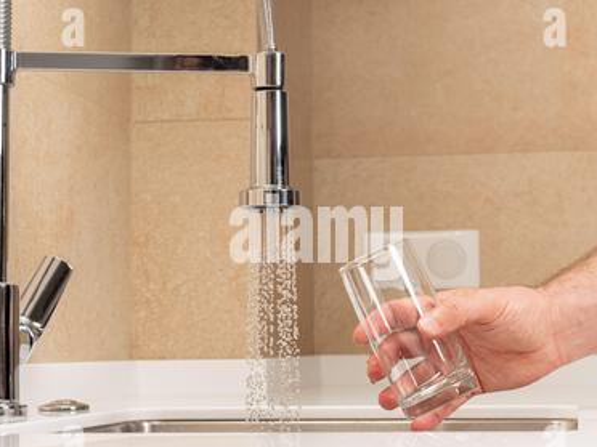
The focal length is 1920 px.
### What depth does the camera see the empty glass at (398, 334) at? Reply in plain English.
It's 1.33 m away.

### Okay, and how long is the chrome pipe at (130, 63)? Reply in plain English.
Somewhere around 0.20 m.

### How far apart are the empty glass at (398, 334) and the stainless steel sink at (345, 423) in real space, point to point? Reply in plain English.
Straight line: 0.49 m.

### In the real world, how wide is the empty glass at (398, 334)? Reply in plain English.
Roughly 0.05 m.

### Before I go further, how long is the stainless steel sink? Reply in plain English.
around 0.46 m

